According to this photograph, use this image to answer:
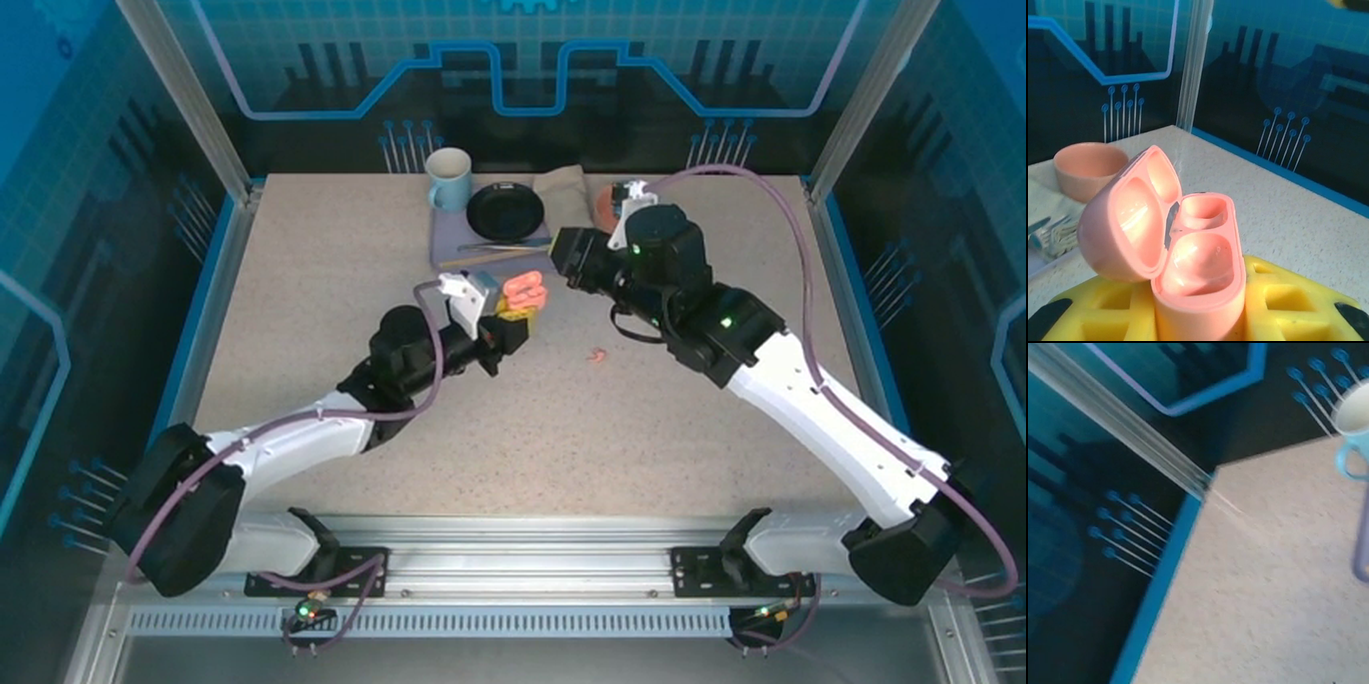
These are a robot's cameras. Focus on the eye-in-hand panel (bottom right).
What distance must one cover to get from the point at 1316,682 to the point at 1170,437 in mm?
545

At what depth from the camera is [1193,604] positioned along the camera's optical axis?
724 millimetres

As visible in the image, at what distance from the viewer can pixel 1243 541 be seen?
0.72 m

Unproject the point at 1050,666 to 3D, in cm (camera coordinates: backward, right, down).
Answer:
(-73.5, -22.2, 23.6)

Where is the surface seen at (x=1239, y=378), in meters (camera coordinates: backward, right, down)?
(-0.687, 0.062, -0.196)

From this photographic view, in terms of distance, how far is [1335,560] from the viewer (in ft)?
1.83

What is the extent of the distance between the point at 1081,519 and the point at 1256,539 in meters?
0.30

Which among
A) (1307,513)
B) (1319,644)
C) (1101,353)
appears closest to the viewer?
(1319,644)

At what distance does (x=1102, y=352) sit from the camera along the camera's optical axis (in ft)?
2.47

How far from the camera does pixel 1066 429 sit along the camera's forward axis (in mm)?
810

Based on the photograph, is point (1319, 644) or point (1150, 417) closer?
point (1319, 644)

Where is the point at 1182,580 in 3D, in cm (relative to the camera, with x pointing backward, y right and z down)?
(-77.9, -2.4, 11.3)

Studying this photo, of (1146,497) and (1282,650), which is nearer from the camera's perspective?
(1282,650)

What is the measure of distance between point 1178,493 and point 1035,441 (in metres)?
0.28

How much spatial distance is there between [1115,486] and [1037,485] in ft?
0.44

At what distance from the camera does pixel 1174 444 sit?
89.7 cm

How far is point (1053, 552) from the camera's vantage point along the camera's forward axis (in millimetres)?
766

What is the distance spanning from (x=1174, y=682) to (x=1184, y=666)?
2.5cm

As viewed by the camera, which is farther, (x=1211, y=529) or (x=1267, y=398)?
(x=1211, y=529)

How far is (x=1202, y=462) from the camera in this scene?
3.006 ft

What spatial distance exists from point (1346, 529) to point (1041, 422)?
0.51 m

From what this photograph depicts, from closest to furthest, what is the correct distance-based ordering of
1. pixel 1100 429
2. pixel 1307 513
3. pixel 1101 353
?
1. pixel 1307 513
2. pixel 1101 353
3. pixel 1100 429

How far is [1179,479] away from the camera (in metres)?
0.92
